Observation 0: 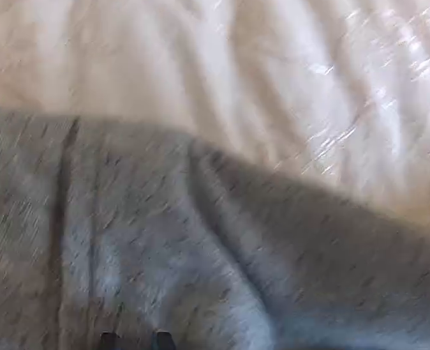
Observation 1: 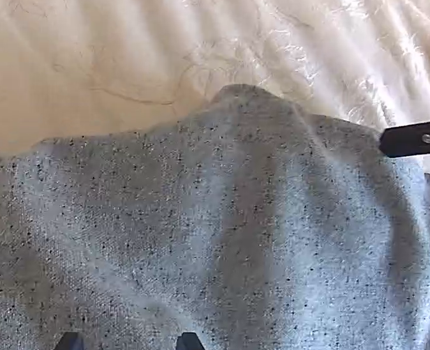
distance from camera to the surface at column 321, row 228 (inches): 11
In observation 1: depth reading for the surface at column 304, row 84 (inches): 15
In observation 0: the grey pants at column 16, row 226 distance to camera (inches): 6
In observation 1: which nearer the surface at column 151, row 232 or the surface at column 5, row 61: surface at column 151, row 232
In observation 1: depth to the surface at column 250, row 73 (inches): 14
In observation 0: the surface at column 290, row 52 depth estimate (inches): 11
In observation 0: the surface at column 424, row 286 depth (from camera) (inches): 7
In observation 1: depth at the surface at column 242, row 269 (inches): 10
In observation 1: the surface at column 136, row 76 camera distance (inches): 13
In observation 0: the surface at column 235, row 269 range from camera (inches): 6
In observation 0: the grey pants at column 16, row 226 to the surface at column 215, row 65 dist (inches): 6
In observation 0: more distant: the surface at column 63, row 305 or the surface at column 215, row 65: surface at column 215, row 65
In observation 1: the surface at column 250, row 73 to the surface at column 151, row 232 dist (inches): 7
